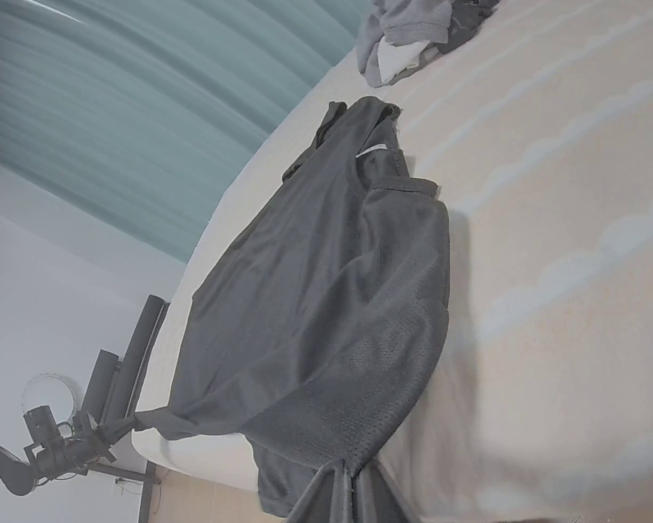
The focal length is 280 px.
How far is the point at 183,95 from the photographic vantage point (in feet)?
4.942

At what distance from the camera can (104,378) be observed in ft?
5.699

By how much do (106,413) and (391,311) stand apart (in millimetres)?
2566

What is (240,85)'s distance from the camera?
1.479 m

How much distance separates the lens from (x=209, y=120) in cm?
163.6

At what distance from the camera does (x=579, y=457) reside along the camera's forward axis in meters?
0.058

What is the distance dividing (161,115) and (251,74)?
649mm

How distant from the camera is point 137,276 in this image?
91.79 inches

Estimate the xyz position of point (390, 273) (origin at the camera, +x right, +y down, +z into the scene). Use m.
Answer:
(0.036, 0.006, 0.153)

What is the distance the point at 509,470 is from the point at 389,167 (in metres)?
0.222

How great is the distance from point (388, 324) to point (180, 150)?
6.963 feet

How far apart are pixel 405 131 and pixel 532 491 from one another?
30.0 cm

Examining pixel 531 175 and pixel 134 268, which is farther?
pixel 134 268

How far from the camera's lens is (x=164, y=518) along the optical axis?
1.251 metres

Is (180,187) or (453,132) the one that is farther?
(180,187)

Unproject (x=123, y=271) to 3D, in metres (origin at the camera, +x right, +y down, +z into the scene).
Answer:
(-1.872, 0.022, 2.256)

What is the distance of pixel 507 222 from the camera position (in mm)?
128

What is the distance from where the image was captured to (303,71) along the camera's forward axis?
1415 mm

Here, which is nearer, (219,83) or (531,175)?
(531,175)

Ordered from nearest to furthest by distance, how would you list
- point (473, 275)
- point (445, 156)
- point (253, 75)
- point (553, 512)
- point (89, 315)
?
point (553, 512) < point (473, 275) < point (445, 156) < point (253, 75) < point (89, 315)

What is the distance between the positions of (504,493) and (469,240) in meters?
0.125

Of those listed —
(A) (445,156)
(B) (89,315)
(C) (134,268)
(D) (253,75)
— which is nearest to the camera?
(A) (445,156)

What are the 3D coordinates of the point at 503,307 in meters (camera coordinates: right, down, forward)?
(0.078, 0.018, 0.107)
